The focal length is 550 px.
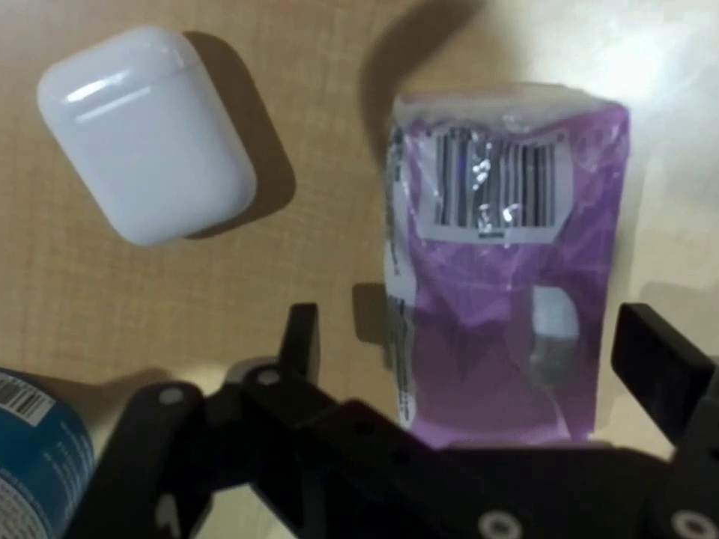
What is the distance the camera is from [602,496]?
0.085 m

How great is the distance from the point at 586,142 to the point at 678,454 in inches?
3.39

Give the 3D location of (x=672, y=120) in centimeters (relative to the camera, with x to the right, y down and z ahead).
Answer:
(9.4, -4.5, 16.3)

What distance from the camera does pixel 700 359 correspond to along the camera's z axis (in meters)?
0.126

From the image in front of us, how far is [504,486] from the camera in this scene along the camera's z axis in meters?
0.084

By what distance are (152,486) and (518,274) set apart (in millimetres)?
107

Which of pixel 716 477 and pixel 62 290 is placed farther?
pixel 62 290

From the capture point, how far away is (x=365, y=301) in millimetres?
186

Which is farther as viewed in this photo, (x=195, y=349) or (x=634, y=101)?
(x=195, y=349)

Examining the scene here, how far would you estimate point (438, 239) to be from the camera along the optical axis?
0.497 feet

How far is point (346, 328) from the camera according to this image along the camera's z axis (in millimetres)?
191

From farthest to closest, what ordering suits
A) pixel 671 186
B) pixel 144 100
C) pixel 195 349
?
pixel 195 349 > pixel 671 186 > pixel 144 100

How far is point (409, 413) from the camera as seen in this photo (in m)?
0.177

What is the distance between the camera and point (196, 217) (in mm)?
155

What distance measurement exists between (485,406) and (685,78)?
113 mm

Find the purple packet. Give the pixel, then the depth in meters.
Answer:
(484, 269), 0.153 meters

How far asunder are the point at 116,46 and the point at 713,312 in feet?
0.664

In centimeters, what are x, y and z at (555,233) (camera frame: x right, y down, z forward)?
(5.3, -1.0, 14.9)

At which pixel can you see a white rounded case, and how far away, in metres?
[147, 138], 0.145 metres
